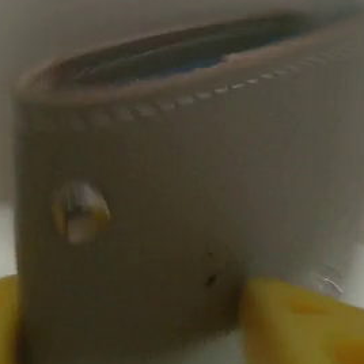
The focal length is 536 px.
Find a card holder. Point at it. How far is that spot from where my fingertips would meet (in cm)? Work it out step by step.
Where the fingertips would meet: pixel (143, 302), depth ≈ 9.4 cm
Card holder: pixel (193, 180), depth ≈ 8.2 cm
Ahead = object depth − fingertip depth = 8.2 − 9.4 = -1.2 cm
Right of the fingertips ≈ 0.7 cm
Down from the fingertips ≈ -2.3 cm
Total distance = √(ahead² + right² + down²) = √((-1.2)² + 0.7² + (-2.3)²) = 2.7 cm
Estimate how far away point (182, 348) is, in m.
0.09
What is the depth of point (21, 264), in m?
0.08
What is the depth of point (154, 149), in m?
0.08
